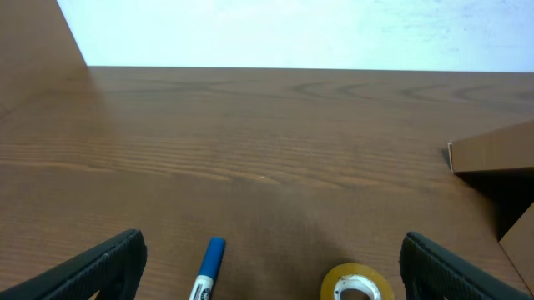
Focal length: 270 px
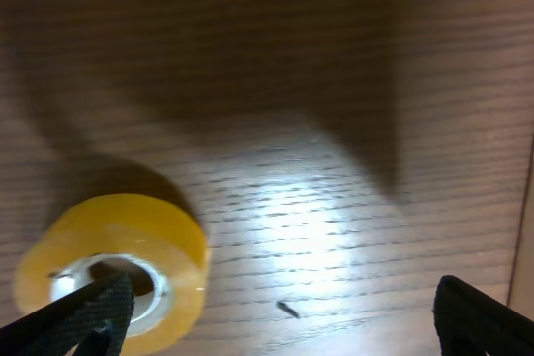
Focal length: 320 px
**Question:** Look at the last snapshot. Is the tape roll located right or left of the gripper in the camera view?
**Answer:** Left

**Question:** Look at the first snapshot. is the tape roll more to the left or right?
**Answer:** Right

